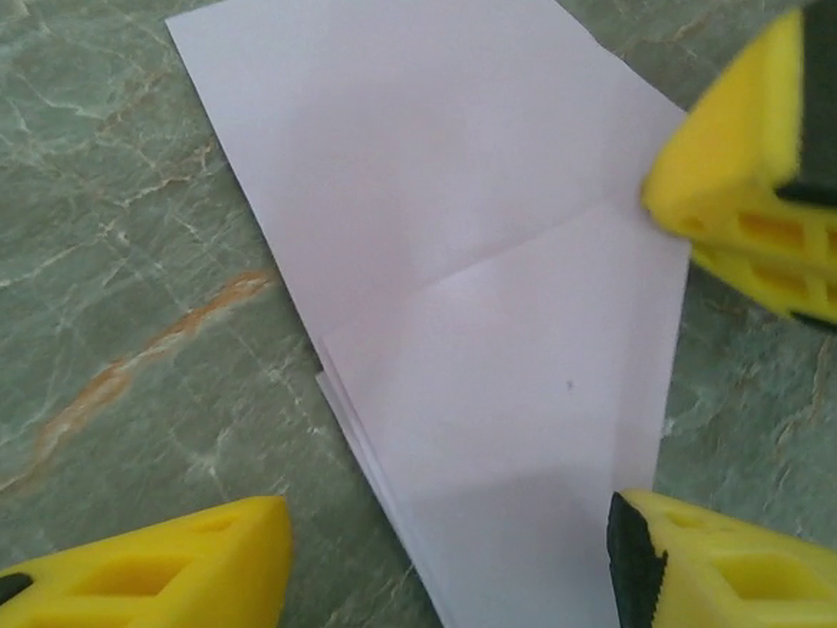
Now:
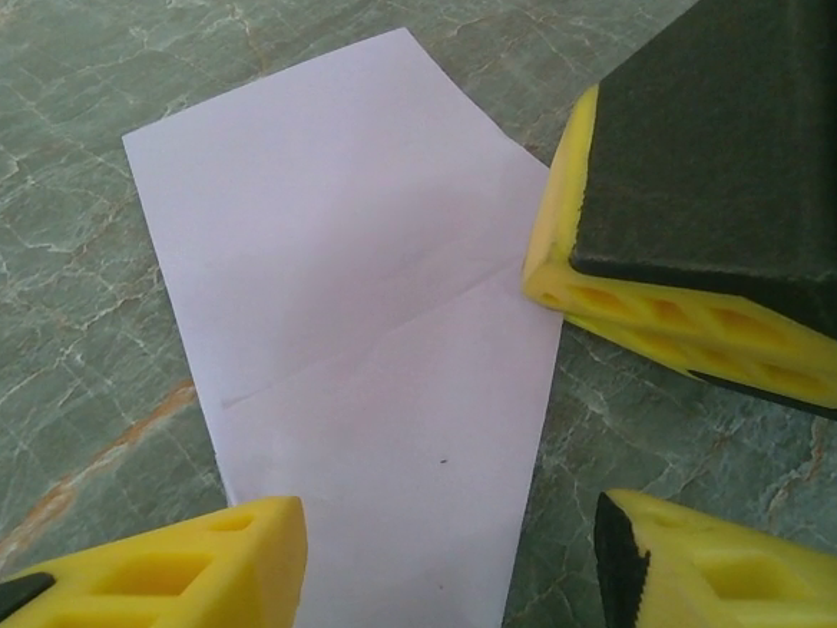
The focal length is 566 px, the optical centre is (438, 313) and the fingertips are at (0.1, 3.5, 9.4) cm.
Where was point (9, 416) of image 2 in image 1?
[45, 290]
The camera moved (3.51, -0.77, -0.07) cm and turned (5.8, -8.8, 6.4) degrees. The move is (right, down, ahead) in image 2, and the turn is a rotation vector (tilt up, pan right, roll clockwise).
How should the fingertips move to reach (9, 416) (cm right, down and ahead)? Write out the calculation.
In image 1: (45, 290)
Lens distortion: small
With the camera's turn undone = (45, 290) rotated by (-5.8, 8.8, -6.4) degrees = (164, 383)
Parallax in x = 164 - 9 = 155 px
Pixels from centre = 164 - 438 = -274 px
Depth = (focal length · move right - pixels from centre · move ahead) / parallax = (566 · 3.51 - (-274) · (-0.07)) / 155 = (1986.66 - 19.18) / 155 = 1967.48 / 155 = 12.7 cm
Right of the camera ≈ -9.8 cm
Down from the camera ≈ 2.3 cm
From the fingertips = (right, down, depth) - fingertips = (-9.8, 2.3, 12.7) - (0.1, 3.5, 9.4) = (-9.9, -1.2, 3.3) cm
Between the fingers? no
